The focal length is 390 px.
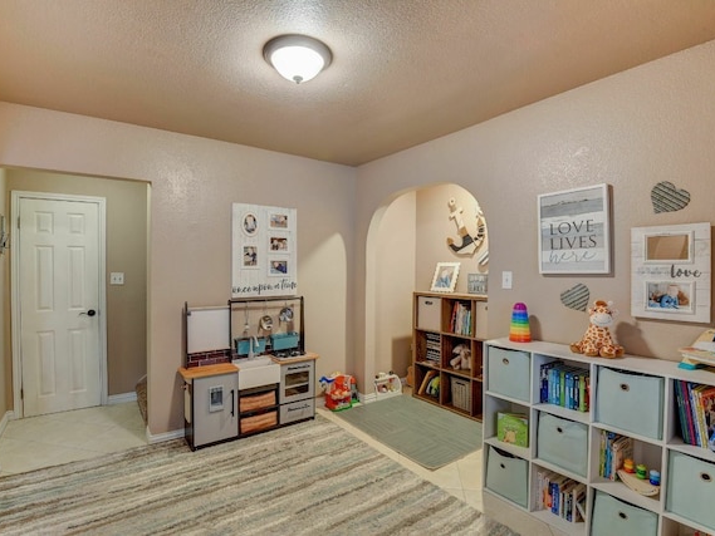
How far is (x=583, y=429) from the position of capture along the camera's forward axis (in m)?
1.93

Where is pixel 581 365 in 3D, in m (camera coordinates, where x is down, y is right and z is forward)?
(0.55, 1.24, 2.22)

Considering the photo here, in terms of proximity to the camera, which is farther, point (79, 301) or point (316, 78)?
point (79, 301)

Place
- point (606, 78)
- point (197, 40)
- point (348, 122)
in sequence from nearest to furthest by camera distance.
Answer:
point (197, 40) → point (606, 78) → point (348, 122)

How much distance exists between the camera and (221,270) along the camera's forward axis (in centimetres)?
325

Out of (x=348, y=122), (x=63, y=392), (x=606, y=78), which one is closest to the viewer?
(x=606, y=78)

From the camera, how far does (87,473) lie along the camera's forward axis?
99.3 inches

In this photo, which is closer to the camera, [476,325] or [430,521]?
[430,521]

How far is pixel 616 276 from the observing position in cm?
210

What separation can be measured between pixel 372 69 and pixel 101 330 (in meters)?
3.42

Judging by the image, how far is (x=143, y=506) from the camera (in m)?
2.21

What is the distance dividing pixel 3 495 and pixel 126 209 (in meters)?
2.46

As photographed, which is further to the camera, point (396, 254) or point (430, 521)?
point (396, 254)

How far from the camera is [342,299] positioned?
157 inches

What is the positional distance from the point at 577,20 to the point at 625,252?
1141 millimetres

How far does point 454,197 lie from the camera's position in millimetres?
4101

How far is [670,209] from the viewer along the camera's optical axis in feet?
6.27

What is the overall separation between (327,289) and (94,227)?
227 centimetres

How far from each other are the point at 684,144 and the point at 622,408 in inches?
49.2

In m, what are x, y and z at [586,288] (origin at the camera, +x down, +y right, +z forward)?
(0.11, 1.27, 2.21)

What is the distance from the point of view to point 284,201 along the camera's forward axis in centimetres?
358

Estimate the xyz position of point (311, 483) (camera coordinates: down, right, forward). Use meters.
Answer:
(1.37, -0.30, 2.48)

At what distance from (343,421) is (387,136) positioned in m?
2.44
